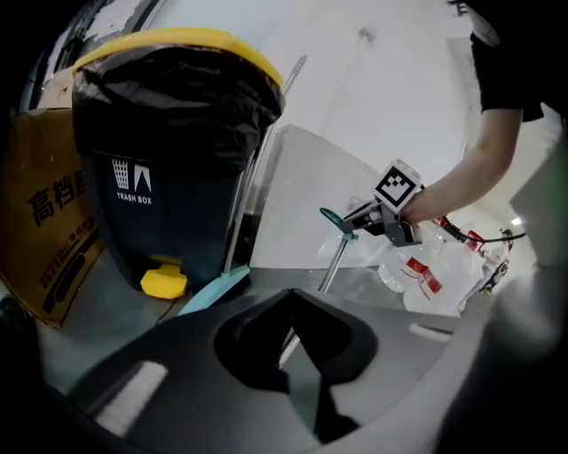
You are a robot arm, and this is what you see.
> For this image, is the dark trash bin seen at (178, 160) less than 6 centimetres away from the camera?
no
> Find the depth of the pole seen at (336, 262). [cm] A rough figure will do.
28 centimetres
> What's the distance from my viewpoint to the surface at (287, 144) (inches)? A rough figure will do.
12 inches
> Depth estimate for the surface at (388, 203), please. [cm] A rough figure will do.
19 centimetres
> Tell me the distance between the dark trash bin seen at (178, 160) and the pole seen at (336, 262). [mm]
334 millimetres
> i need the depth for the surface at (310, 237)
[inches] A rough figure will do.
19 inches
